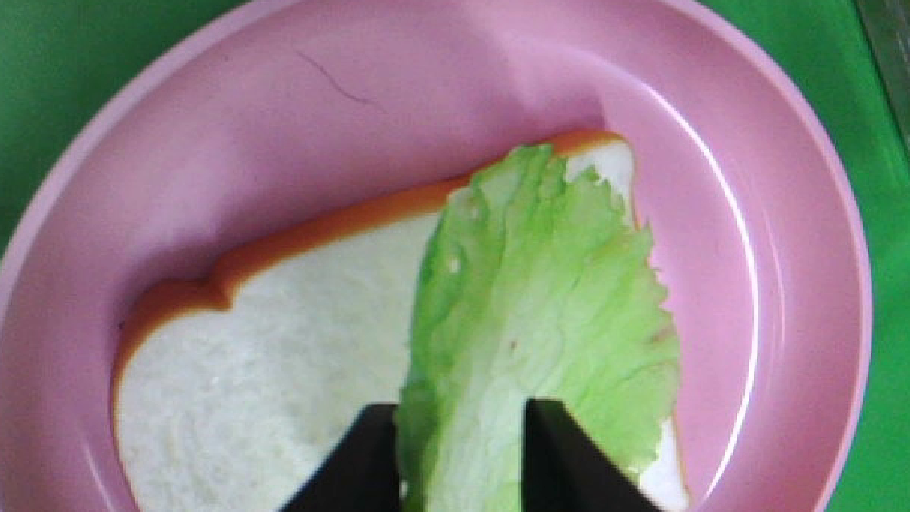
The plate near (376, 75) is at a depth of 16.3 cm.
To grasp the plate, the jaws have to slide left.
The up/down move of the end effector in its own frame that lines it up with the plate is 5.2 cm up.
